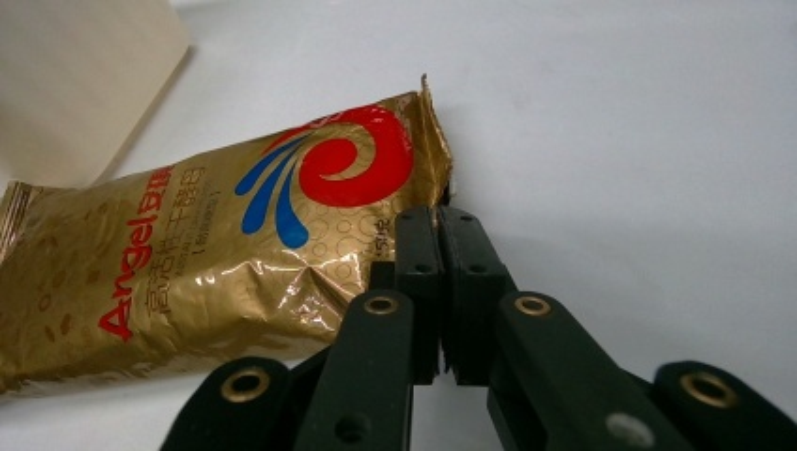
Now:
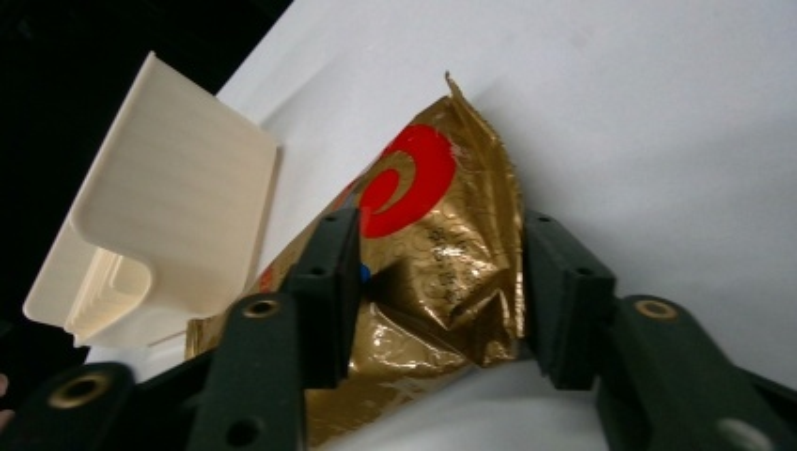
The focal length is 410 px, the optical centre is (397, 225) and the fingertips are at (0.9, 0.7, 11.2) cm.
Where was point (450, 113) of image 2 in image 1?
[414, 111]
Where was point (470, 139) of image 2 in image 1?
[426, 148]
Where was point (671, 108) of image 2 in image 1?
[563, 183]
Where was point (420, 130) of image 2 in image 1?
[386, 115]
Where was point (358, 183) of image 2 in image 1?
[304, 134]
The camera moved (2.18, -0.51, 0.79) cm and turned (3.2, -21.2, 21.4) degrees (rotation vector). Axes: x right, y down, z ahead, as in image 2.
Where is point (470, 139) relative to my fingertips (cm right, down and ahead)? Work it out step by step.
Match in image 1: (426, 148)
Lens distortion: small
Corrected for the turn = (426, 148) rotated by (-3.2, 21.2, -21.4) degrees = (555, 130)
Shift in x = 555 - 470 = 85 px
Pixels from centre = 555 - 397 = 158 px
Depth = (focal length · move right - pixels from centre · move ahead) / shift = (410 · 2.18 - 158 · 0.79) / 85 = (893.8 - 124.82) / 85 = 768.98 / 85 = 9.0 cm
Right of the camera = (x - centre x) · depth / focal length = (470 - 397) · 9.0 / 410 = 1.6 cm
Down from the camera = (y - centre y) · depth / focal length = (139 - 225) · 9.0 / 410 = -1.9 cm
Offset = (right, down, depth) - fingertips = (1.6, -1.9, 9.0) - (0.9, 0.7, 11.2) = (0.7, -2.6, -2.2) cm
If I closed now, would that point be between the fingertips? no
